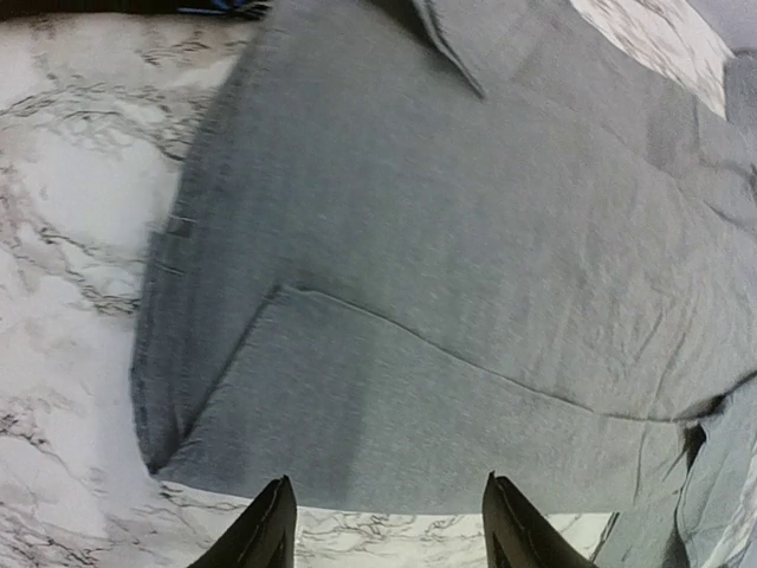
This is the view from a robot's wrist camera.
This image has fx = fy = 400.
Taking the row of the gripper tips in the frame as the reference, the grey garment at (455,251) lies above it.
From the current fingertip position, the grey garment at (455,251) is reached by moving 3.3 cm to the right, 2.5 cm up and 12.2 cm forward.
